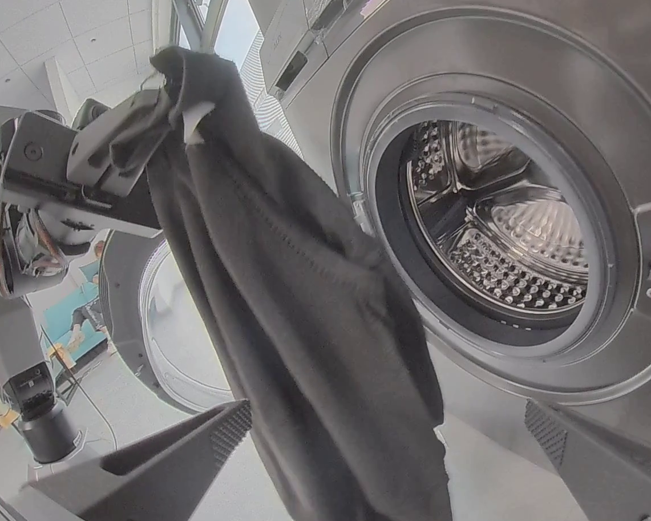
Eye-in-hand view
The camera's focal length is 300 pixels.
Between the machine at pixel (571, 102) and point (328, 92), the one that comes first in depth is the machine at pixel (571, 102).
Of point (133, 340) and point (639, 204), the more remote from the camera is point (133, 340).
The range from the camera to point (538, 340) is 284 millimetres.
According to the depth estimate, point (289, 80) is 397 millimetres from the camera.
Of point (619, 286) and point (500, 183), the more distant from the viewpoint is point (500, 183).
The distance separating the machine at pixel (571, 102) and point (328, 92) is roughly 282 millimetres.
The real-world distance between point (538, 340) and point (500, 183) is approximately 349 millimetres.
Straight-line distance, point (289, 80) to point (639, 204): 440 millimetres.
